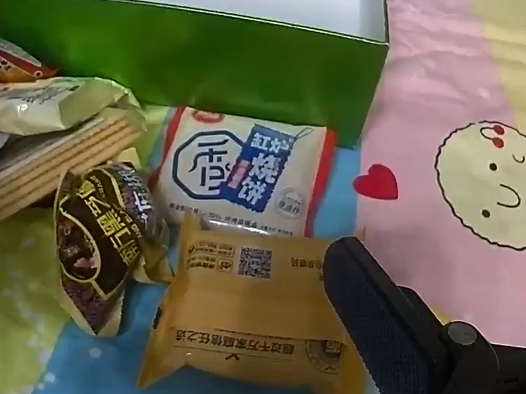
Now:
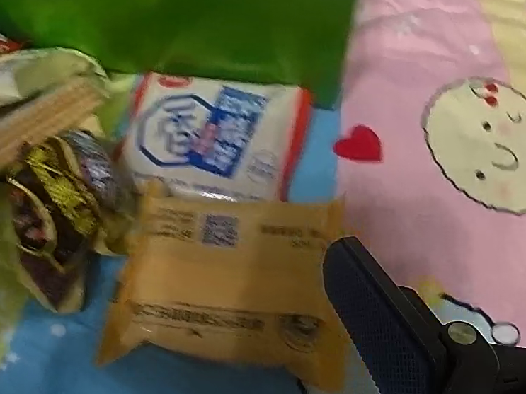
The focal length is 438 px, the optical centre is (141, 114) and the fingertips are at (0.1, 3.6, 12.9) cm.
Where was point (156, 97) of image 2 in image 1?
[189, 131]
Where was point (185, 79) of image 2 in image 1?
[218, 115]
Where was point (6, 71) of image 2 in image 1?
[46, 100]
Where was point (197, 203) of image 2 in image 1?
[232, 236]
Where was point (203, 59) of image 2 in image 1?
[234, 96]
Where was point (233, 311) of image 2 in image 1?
[267, 336]
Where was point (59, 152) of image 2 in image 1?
[105, 184]
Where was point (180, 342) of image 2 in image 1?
[217, 365]
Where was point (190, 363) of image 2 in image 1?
[225, 384]
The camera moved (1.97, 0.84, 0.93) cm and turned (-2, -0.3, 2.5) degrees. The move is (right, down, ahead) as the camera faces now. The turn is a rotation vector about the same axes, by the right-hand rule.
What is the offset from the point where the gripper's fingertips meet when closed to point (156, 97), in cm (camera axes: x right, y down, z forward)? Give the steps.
In image 1: (189, 131)
Lens distortion: small
Corrected for the turn = (189, 131) rotated by (2, 0.3, -2.5) degrees = (192, 114)
Parallax in x = 192 - 156 = 36 px
Pixels from centre = 192 - 141 = 51 px
Depth = (focal length * move right - pixels from centre * move ahead) / parallax = (438 * 1.97 - 51 * 0.93) / 36 = (862.86 - 47.43) / 36 = 815.43 / 36 = 22.7 cm
Right of the camera = (x - centre x) * depth / focal length = (156 - 141) * 22.7 / 438 = 0.8 cm
Down from the camera = (y - centre y) * depth / focal length = (97 - 114) * 22.7 / 438 = -0.9 cm
From the fingertips = (right, down, depth) - fingertips = (0.8, -0.9, 22.7) - (0.1, 3.6, 12.9) = (0.7, -4.5, 9.8) cm
If I closed now, would that point be between the fingertips? no
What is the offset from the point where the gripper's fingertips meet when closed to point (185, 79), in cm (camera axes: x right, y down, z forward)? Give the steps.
In image 1: (218, 115)
Lens distortion: small
Corrected for the turn = (218, 115) rotated by (2, 0.3, -2.5) degrees = (220, 96)
Parallax in x = 220 - 185 = 35 px
Pixels from centre = 220 - 141 = 79 px
Depth = (focal length * move right - pixels from centre * move ahead) / parallax = (438 * 1.97 - 79 * 0.93) / 35 = (862.86 - 73.47) / 35 = 789.39 / 35 = 22.6 cm
Right of the camera = (x - centre x) * depth / focal length = (185 - 141) * 22.6 / 438 = 2.3 cm
Down from the camera = (y - centre y) * depth / focal length = (79 - 114) * 22.6 / 438 = -1.8 cm
From the fingertips = (right, down, depth) - fingertips = (2.3, -1.8, 22.6) - (0.1, 3.6, 12.9) = (2.2, -5.4, 9.7) cm
If I closed now, would that point be between the fingertips? no
